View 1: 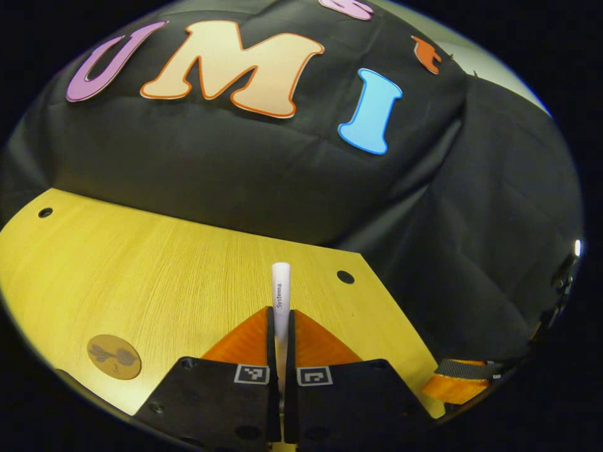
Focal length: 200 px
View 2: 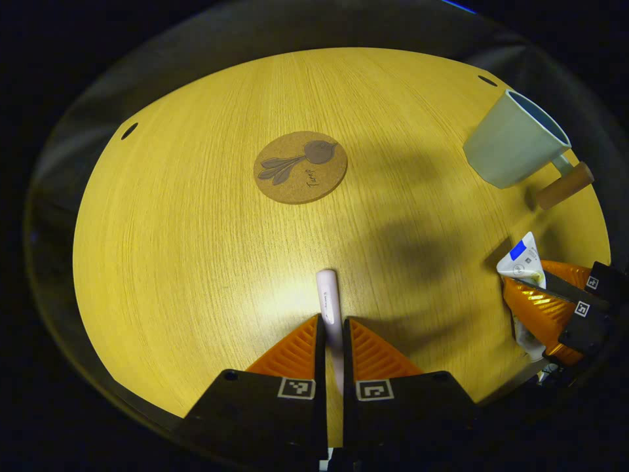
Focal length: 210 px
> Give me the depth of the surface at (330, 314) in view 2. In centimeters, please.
about 13.3 cm
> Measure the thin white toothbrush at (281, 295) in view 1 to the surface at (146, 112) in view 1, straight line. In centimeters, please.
about 51.1 cm
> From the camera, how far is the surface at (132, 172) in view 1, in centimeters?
about 35.7 cm
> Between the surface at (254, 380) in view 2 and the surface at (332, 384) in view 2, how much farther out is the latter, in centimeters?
about 6.0 cm
